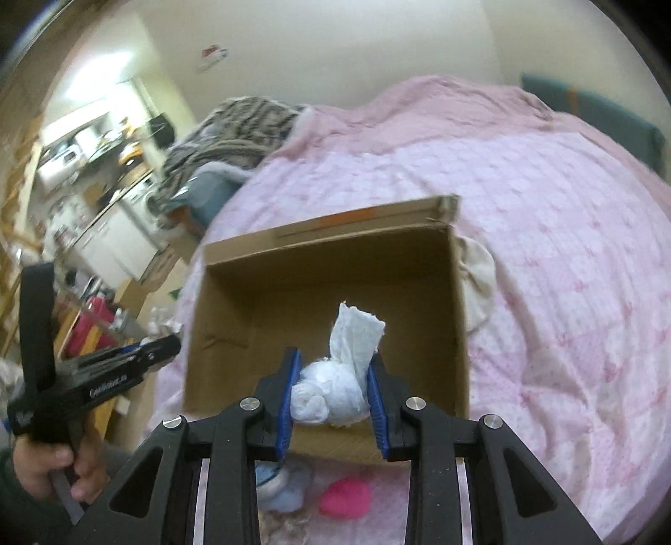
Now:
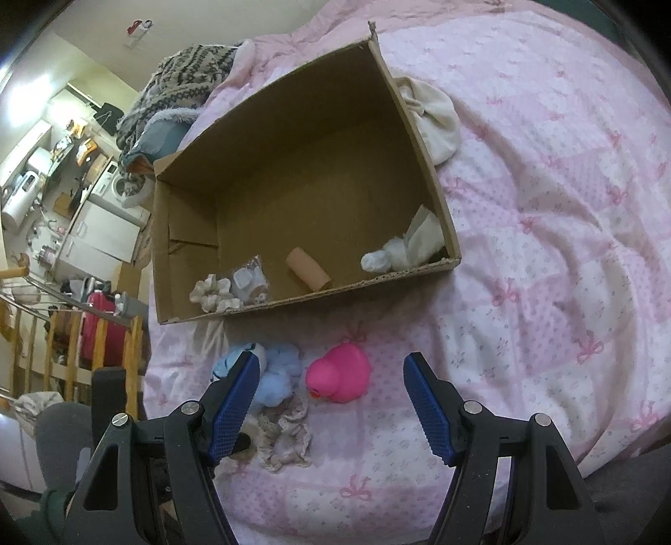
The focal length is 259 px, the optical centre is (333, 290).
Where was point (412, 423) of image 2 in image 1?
[395, 542]
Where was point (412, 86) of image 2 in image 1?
[465, 248]
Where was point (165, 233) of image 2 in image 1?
[203, 326]
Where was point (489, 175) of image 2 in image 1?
[507, 349]
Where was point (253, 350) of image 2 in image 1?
[279, 472]
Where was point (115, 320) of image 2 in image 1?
[109, 333]
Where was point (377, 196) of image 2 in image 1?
[409, 359]
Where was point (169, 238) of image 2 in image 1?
[206, 333]
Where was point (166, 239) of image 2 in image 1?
[203, 332]
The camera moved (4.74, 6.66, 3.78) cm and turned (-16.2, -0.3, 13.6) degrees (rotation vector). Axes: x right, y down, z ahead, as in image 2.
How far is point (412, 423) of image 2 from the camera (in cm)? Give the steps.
In image 1: (395, 542)
Lens distortion: too large to triangulate
Estimated depth ≈ 16.1 cm
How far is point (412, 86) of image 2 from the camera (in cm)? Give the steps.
In image 1: (465, 248)
Lens distortion: too large to triangulate
Estimated depth ≈ 21.6 cm
